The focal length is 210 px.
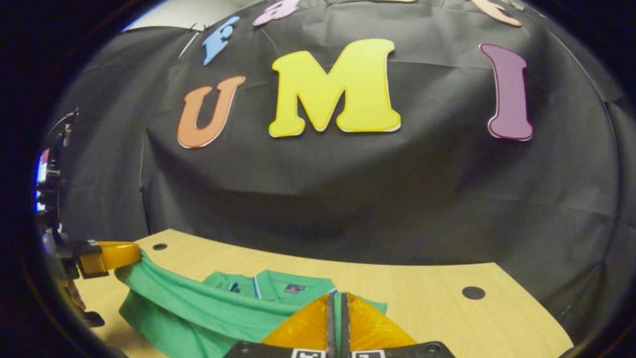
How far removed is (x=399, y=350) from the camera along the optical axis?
4.8 cm

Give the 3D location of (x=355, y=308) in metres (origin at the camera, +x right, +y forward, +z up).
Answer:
(0.021, 0.103, -0.091)

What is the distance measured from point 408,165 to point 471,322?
40.2 cm

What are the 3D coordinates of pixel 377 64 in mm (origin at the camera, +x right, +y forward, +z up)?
(139, 440, 343)

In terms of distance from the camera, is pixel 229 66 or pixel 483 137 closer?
pixel 483 137

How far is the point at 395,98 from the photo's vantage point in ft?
1.416

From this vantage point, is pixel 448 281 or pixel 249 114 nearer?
pixel 448 281

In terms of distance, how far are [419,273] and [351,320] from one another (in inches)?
16.39

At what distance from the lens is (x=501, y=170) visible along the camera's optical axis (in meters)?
0.346

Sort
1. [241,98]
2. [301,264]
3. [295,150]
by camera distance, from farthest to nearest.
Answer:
[241,98] > [295,150] > [301,264]

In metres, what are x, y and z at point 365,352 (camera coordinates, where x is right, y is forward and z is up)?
(0.016, 0.051, -0.077)

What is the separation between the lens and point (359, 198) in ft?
1.629

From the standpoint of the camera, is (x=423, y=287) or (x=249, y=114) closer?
(x=423, y=287)

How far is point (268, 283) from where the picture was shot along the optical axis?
1.185 feet

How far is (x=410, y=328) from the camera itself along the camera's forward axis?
21.6cm

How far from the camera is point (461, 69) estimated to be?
1.137 feet

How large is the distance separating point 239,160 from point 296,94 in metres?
0.274

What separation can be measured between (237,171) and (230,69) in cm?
47.7

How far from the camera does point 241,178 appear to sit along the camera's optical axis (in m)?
0.595

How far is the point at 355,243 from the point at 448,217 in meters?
0.256

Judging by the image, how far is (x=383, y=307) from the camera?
0.925 ft

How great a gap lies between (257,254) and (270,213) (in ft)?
0.461

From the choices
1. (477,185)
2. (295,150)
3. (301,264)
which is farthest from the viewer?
(295,150)
